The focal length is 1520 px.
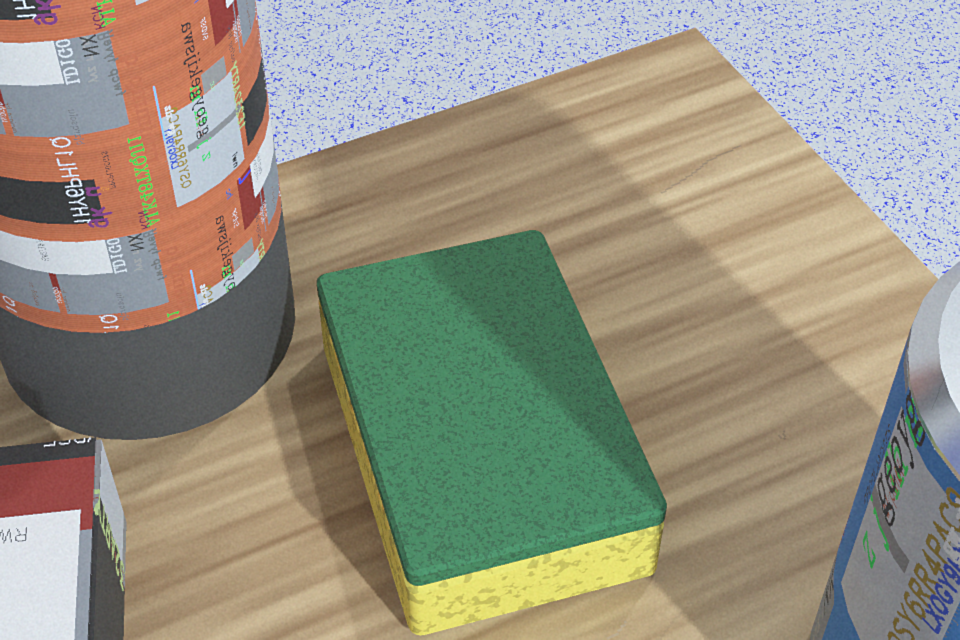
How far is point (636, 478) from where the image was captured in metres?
0.330

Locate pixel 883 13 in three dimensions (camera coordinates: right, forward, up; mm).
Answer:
(539, 2026, 409)

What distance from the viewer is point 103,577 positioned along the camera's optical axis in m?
0.316

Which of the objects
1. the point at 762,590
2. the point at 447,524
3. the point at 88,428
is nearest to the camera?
the point at 447,524

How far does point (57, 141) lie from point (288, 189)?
0.134 m

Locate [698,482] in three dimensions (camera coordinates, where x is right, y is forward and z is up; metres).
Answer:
(0.052, 0.362, -0.039)

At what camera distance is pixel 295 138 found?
1857 millimetres

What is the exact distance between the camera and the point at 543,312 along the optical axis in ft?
1.186

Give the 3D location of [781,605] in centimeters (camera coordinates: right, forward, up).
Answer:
(6.8, 34.0, -6.4)

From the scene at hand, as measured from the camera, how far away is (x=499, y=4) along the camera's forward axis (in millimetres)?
2036

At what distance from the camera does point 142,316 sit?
33.8 centimetres

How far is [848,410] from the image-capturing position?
0.377 meters

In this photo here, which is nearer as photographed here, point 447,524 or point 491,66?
point 447,524

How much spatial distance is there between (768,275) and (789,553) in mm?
88

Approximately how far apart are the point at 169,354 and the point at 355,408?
0.150 ft

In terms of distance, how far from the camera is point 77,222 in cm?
31.4

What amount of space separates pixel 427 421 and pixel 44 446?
83 mm

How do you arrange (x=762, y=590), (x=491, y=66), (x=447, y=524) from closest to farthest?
(x=447, y=524)
(x=762, y=590)
(x=491, y=66)

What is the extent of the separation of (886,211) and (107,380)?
1.537 meters

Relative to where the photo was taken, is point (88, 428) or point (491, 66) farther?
point (491, 66)

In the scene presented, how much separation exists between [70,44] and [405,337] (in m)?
0.110

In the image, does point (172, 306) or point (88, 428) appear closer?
point (172, 306)

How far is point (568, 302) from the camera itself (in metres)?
0.364
